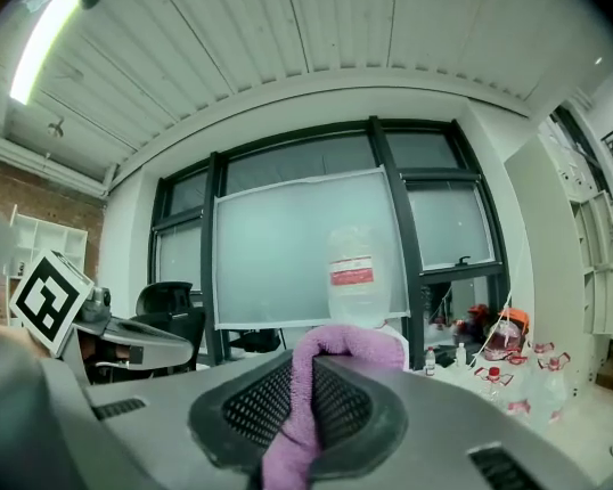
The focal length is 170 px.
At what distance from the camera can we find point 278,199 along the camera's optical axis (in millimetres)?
1471

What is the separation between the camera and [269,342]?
5.797 ft

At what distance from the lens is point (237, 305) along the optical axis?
1.343 m

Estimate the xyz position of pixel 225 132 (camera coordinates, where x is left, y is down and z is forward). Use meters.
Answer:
(0.794, -1.127, 1.477)

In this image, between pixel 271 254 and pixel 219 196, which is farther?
pixel 219 196

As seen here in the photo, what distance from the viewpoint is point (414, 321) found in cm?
101.0

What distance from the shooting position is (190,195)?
1775 mm

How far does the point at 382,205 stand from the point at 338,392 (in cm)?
142.5

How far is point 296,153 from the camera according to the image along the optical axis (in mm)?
1626

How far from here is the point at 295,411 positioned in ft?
0.263

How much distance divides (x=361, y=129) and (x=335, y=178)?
0.651m

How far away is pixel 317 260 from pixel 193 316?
35.94 inches

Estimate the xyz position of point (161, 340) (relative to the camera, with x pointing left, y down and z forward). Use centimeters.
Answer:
(15.7, 9.9, 13.5)

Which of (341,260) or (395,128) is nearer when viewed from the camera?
(341,260)

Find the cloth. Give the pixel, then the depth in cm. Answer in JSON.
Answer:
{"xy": [302, 416], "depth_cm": 7.9}

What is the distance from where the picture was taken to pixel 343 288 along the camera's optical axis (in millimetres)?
629

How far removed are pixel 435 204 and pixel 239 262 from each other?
1717 millimetres

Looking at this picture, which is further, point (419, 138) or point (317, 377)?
point (419, 138)
